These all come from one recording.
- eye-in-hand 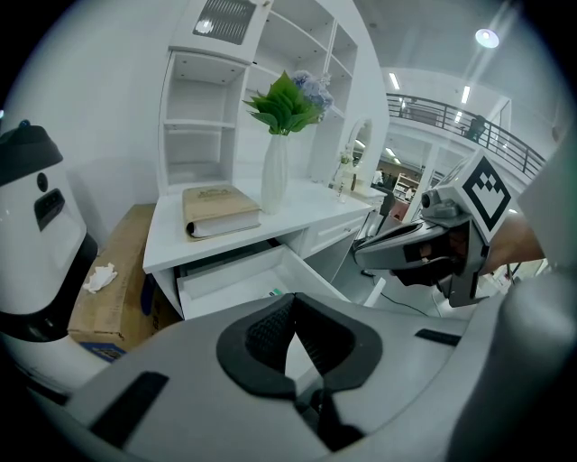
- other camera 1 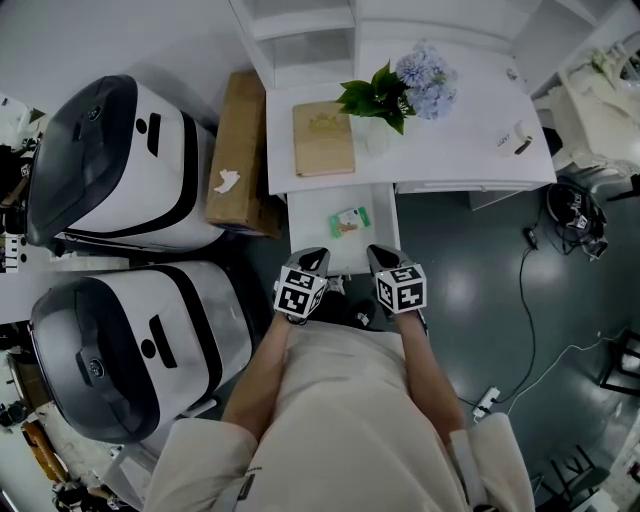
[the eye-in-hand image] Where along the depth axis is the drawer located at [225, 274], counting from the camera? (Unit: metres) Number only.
0.348

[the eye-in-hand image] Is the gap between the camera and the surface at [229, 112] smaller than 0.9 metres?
Yes.

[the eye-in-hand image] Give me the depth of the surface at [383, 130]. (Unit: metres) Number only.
1.787

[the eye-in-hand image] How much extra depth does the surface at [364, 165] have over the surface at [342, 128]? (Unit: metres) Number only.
1.053

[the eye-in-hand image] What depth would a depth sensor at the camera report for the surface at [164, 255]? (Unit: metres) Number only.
0.183

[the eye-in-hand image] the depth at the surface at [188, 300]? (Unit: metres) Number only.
0.246

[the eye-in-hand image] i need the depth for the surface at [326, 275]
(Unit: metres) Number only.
1.198

